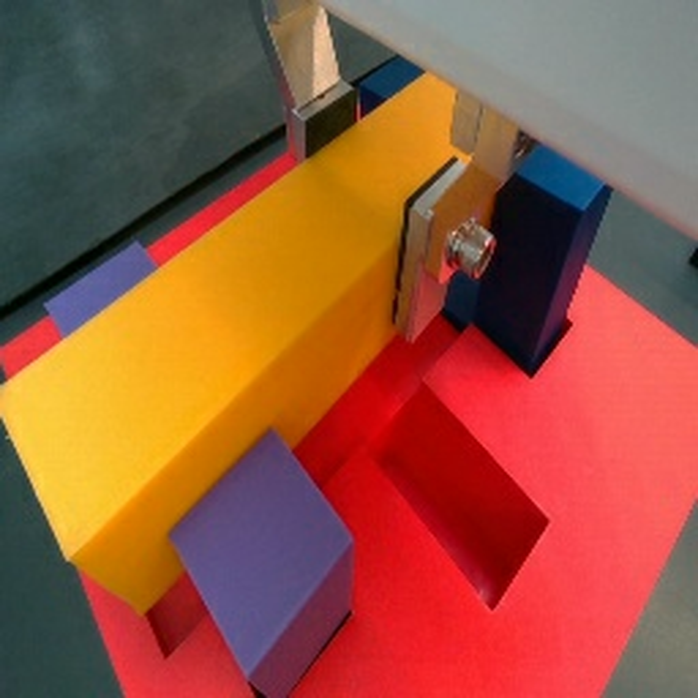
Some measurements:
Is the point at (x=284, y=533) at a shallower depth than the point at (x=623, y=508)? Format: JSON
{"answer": true}
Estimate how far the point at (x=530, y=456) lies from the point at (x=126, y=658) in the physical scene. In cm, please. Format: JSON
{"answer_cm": 14.8}
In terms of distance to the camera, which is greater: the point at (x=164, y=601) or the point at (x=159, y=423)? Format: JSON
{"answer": "point at (x=164, y=601)"}
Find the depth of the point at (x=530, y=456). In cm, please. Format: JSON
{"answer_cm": 16.2}
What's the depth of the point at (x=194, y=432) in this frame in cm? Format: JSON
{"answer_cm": 8.6}
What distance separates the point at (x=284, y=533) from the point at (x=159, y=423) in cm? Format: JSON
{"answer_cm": 3.2}
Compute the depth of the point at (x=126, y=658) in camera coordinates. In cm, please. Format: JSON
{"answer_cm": 13.2}
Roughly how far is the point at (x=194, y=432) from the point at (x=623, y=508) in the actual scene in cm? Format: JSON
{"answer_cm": 15.0}
